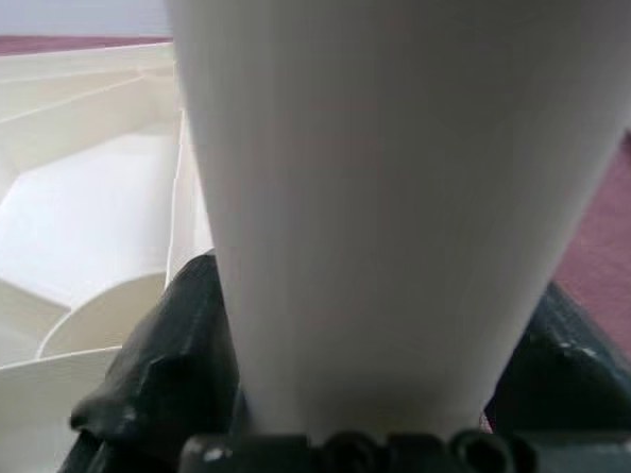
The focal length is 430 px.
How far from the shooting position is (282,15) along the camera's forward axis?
0.139ft

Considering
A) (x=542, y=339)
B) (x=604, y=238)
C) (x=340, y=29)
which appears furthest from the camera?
(x=604, y=238)

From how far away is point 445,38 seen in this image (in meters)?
0.04

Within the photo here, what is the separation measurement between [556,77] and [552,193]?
0.051 ft

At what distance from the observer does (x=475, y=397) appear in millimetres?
64

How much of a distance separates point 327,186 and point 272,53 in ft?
0.05

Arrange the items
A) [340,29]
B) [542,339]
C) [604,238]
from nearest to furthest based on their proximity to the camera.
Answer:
[340,29] < [542,339] < [604,238]

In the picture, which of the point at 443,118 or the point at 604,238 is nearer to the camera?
the point at 443,118

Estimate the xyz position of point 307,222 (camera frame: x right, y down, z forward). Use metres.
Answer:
(-0.001, -0.002, 0.055)

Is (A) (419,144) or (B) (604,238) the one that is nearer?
(A) (419,144)

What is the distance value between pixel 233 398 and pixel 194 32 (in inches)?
2.07

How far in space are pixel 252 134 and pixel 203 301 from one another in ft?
0.10

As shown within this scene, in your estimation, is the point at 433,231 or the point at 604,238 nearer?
the point at 433,231

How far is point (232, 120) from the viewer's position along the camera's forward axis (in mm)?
51

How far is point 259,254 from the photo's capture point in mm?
61

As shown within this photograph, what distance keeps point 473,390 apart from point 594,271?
0.18m

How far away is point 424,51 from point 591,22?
1.7 cm

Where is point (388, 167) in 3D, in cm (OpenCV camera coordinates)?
(0.9, -0.8, 5.0)

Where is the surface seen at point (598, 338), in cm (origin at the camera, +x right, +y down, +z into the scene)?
(4.2, 1.5, 6.4)

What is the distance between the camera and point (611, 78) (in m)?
0.05

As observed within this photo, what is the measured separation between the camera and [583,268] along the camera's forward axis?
0.21m

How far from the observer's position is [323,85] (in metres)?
0.04

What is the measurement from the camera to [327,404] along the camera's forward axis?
63 mm
